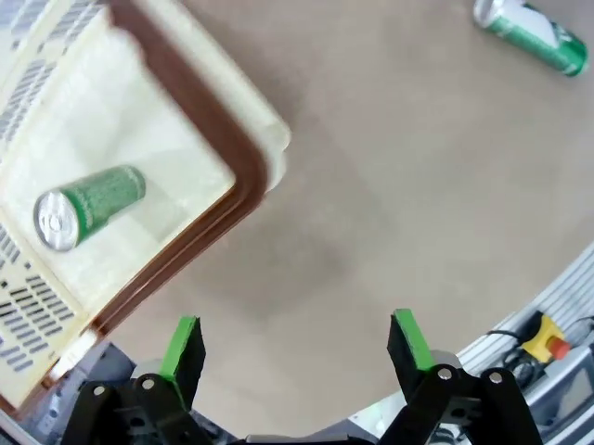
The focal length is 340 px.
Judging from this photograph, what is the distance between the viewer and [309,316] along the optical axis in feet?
1.296

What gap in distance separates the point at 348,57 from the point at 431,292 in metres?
0.280

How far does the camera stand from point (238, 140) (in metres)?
0.126

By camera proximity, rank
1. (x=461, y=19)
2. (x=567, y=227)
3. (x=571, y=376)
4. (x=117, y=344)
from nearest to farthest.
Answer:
(x=461, y=19)
(x=567, y=227)
(x=117, y=344)
(x=571, y=376)

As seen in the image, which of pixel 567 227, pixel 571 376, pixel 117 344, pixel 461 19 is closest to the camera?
pixel 461 19

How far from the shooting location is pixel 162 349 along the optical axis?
16.65 inches

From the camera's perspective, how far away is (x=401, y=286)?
1.238 ft

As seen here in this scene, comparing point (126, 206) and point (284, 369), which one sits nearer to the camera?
point (126, 206)

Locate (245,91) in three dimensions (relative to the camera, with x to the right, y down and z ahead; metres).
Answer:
(-0.046, -0.125, 0.287)

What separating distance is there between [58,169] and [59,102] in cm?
8.2

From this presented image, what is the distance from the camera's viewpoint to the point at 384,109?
309 mm

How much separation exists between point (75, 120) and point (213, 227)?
1.011ft

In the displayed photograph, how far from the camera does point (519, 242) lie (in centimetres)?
35.3

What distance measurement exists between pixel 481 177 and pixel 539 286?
197 millimetres

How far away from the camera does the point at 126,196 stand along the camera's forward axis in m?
0.298

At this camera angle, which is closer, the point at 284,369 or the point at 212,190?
the point at 212,190

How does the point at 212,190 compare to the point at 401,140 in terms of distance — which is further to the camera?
the point at 212,190

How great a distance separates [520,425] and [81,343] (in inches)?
9.11

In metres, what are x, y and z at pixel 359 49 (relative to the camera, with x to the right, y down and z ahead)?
(0.061, -0.172, 0.289)

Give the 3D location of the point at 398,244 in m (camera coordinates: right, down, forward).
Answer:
(0.112, 0.018, 0.359)

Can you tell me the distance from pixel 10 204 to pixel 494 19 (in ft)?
2.041

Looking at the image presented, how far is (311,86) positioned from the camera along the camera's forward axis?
11.98 inches

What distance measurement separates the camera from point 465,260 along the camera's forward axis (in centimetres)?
36.4
